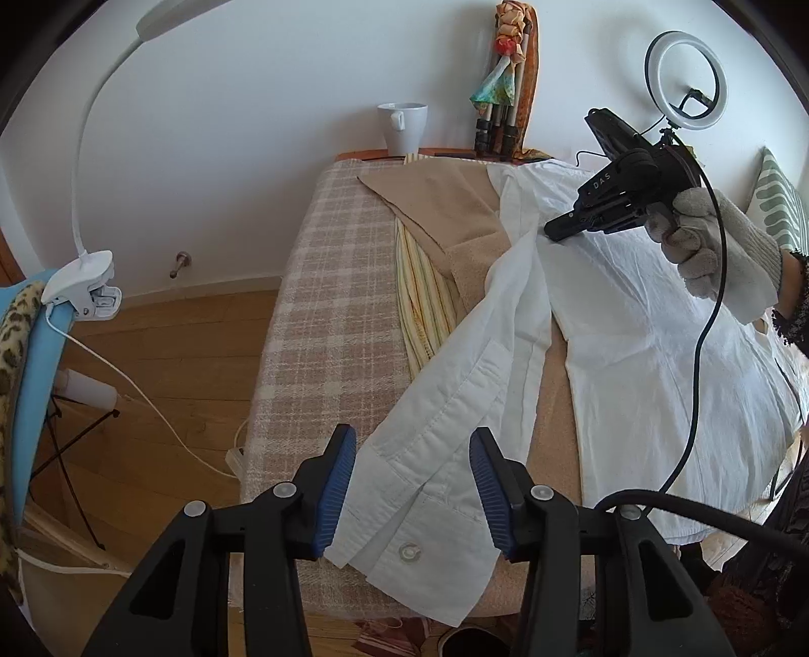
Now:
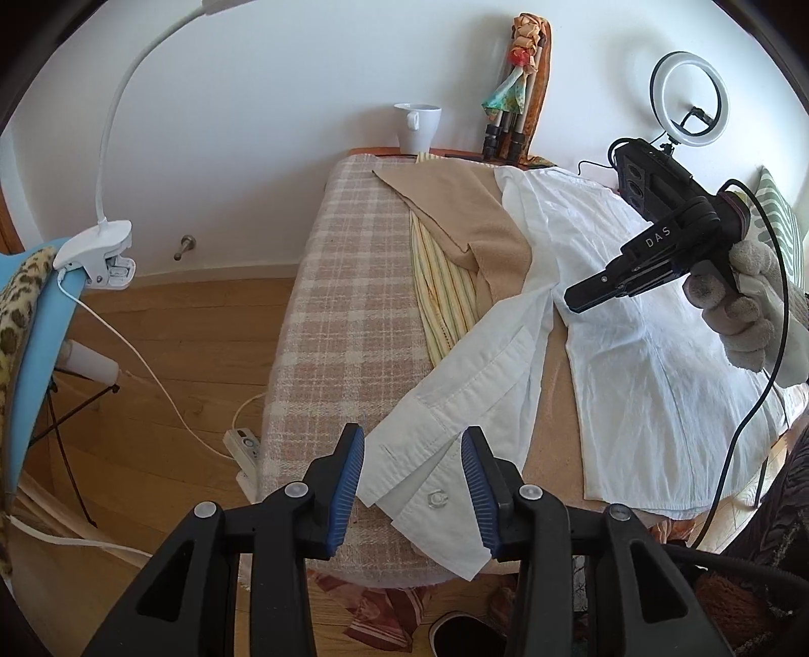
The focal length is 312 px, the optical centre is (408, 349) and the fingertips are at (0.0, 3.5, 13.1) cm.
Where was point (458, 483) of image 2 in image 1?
[430, 535]
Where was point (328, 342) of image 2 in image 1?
[306, 372]
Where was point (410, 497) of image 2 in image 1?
[382, 551]
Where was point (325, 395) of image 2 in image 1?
[302, 431]
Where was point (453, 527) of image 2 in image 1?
[430, 580]
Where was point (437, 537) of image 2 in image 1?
[414, 591]
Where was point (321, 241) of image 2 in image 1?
[301, 259]
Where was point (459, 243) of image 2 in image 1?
[447, 251]
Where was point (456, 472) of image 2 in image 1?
[425, 524]
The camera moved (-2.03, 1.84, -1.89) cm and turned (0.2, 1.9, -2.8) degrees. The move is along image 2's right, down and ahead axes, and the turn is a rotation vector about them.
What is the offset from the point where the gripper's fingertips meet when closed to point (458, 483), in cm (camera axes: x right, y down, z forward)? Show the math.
In image 1: (430, 535)
Lens distortion: too large to triangulate
Depth by eye ≈ 15.1 cm
Right of the camera ≈ 2.7 cm
Down from the camera ≈ 7.1 cm
Offset = (right, down, depth) − fingertips = (2.7, 7.1, 15.1) − (0.0, 3.5, 13.1) = (2.7, 3.6, 2.0) cm
Is that point where the fingertips would close? no
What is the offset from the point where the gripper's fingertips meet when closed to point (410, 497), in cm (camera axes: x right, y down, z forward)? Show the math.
In image 1: (382, 551)
Lens distortion: too large to triangulate
Depth by eye ≈ 15.7 cm
Right of the camera ≈ 0.1 cm
Down from the camera ≈ 8.1 cm
Offset = (right, down, depth) − fingertips = (0.1, 8.1, 15.7) − (0.0, 3.5, 13.1) = (0.1, 4.6, 2.6) cm
Is that point where the fingertips would close? no
